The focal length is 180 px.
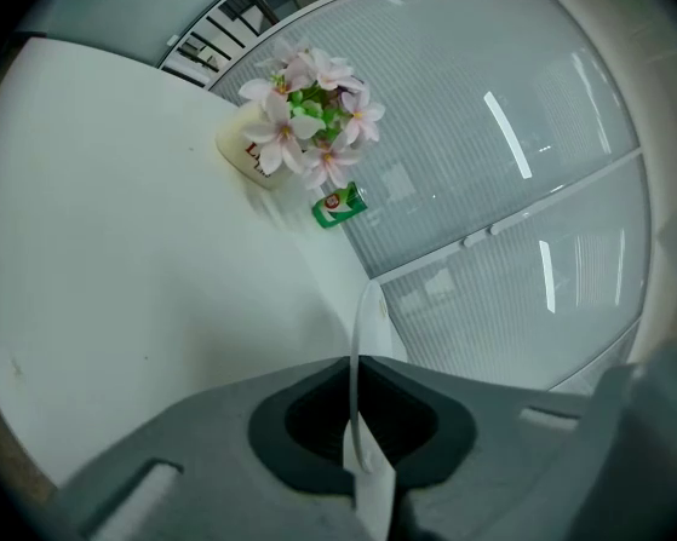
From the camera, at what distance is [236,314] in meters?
0.143

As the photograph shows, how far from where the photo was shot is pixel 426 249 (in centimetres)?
54.5

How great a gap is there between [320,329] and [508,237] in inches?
25.32

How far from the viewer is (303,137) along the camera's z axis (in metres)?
0.136

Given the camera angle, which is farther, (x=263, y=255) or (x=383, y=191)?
(x=383, y=191)

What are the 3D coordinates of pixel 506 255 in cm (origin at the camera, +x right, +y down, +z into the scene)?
(56.3, -4.9, 46.7)

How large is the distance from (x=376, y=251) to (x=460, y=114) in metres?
0.524

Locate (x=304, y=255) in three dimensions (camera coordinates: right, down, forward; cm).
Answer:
(-5.2, -2.2, 27.8)

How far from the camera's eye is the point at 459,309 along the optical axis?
569 millimetres

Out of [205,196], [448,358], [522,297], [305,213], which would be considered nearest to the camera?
[205,196]

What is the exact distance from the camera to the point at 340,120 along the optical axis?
164 millimetres

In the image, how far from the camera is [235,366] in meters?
0.121

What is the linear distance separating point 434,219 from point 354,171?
0.292 metres

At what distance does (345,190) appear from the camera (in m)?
0.338

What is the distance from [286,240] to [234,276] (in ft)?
0.364

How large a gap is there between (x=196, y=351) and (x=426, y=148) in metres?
0.650

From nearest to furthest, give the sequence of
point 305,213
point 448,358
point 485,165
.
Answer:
1. point 305,213
2. point 485,165
3. point 448,358

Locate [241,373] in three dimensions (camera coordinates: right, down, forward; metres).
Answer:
(-0.075, 0.078, 0.122)

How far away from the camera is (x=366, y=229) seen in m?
0.575

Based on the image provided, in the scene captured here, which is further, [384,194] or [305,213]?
[384,194]

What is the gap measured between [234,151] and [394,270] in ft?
1.689

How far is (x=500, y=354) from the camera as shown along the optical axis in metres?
0.575
